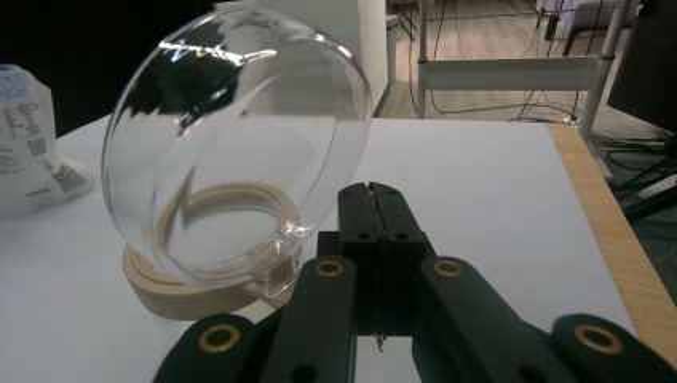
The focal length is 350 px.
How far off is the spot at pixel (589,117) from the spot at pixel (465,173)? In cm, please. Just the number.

155.9

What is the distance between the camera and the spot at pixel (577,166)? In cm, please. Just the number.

36.9

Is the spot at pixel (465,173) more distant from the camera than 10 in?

Yes.

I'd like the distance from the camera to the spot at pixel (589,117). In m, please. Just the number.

1.518

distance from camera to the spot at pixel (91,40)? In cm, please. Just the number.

104.7

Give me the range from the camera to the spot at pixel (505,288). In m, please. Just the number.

0.229

